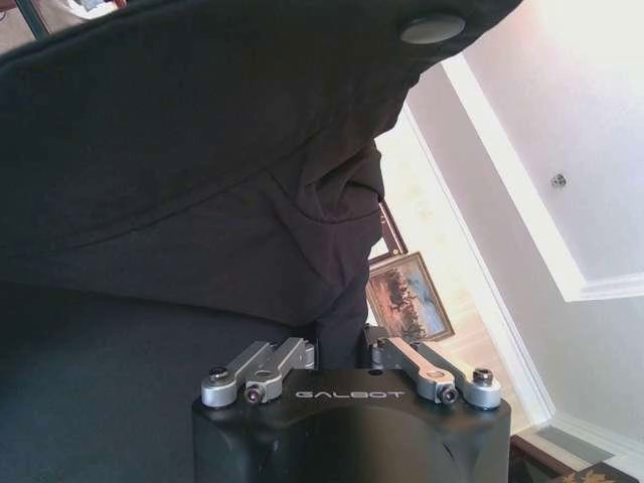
<question>What's the z-distance of the point at <534, 425> from the camera? Measure in m.</question>
<answer>Around 3.34 metres.</answer>
<question>Which one's further back, the point at <459, 77> or the point at <454, 222>?</question>
<answer>The point at <454, 222> is deeper.</answer>
<question>Depth to the point at <509, 159>, please. Measure in m.</question>
<answer>Looks like 2.74 metres.</answer>
<question>Need depth of the point at <485, 271> from the camera. Measure in m.</question>
<answer>3.59 metres or so.</answer>
<question>What's the distance from my viewpoint to the point at <535, 228>? Measure in m.</question>
<answer>Roughly 2.66 metres.</answer>
